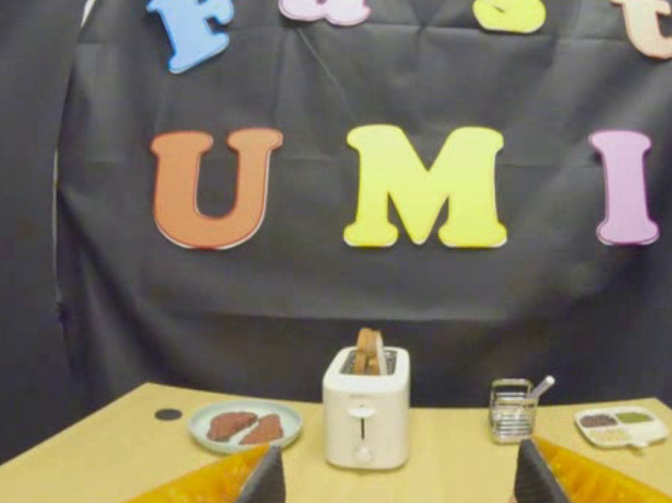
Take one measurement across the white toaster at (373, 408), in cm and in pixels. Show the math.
Real span ≈ 11.9 cm
Endpoints: (324, 408), (408, 408)
Span in pixels = 408 − 324 = 84 px
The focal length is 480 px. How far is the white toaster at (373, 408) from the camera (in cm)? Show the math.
Depth = focal length × real span ÷ span in pixels = 480 × 11.9 ÷ 84 = 68.0 cm
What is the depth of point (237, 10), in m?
1.015
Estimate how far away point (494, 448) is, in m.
0.688
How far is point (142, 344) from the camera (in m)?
1.015
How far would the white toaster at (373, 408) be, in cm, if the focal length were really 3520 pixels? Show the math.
Depth = focal length × real span ÷ span in pixels = 3520 × 11.9 ÷ 84 = 498.7 cm
